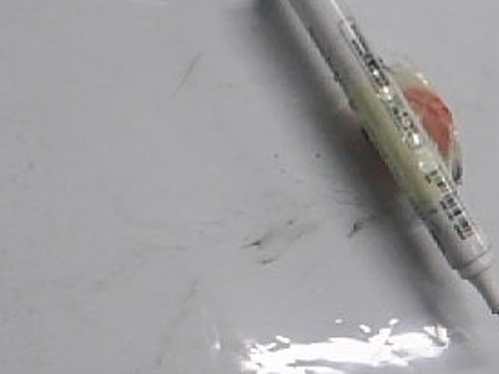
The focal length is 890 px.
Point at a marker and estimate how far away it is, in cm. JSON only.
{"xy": [374, 95], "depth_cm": 27.1}
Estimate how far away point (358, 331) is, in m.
0.289
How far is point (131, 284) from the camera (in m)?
0.266
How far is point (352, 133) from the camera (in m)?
0.292
